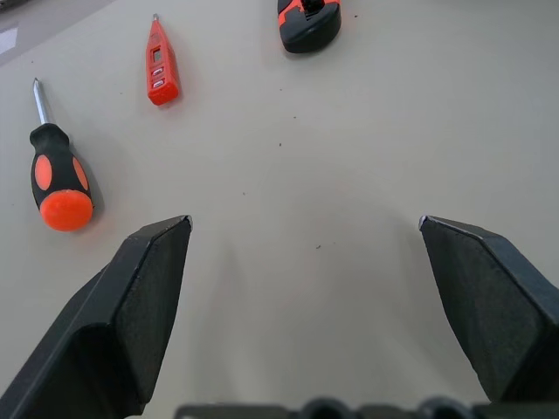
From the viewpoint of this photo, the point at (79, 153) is 20 cm away.
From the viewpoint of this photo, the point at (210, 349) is 11 cm away.
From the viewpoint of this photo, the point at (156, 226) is 9 cm away.
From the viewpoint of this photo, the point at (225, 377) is 11 cm away.
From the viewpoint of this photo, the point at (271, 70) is 18 cm away.
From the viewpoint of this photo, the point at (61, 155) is 18 cm away.
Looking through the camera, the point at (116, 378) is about 6 cm away.
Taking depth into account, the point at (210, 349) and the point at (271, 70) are 14 cm apart.
